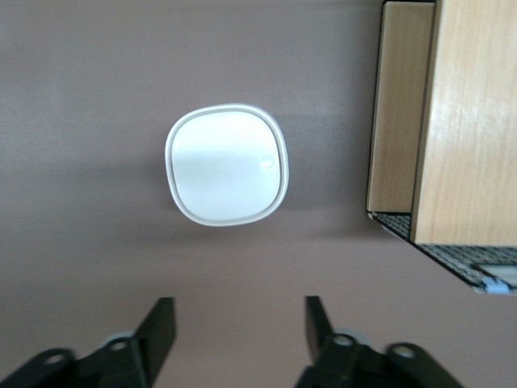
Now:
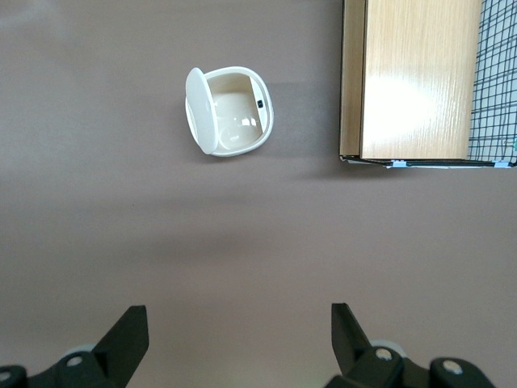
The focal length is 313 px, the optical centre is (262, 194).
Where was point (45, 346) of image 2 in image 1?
out of view
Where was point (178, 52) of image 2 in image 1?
[160, 68]
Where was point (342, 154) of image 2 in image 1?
[370, 210]
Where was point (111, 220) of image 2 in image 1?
[70, 280]
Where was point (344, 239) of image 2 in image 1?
[366, 311]
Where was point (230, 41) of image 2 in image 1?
[230, 56]
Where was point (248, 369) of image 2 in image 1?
out of view
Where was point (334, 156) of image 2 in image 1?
[358, 209]
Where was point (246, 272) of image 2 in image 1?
[242, 347]
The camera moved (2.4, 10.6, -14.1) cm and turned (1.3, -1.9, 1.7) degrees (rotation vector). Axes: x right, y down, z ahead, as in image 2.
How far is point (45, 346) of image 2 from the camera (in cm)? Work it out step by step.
Match in image 1: out of view, so can't triangulate
Depth ≈ 69.5 cm
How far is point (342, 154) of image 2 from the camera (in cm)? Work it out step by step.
Match in image 1: (370, 210)
Lens distortion: small
Corrected for the turn = (370, 210) rotated by (-1.3, 1.9, -1.7) degrees = (382, 214)
Shift in y = 214 − 154 = 60 px
Pixels from centre = 214 − 194 = 20 px
Depth = (focal length × move down − pixels from centre × move ahead) ÷ shift = (313 × 10.6 − 20 × (-14.1)) ÷ 60 = (3317.8 − (-282)) ÷ 60 = 3599.8 ÷ 60 = 60.0 cm
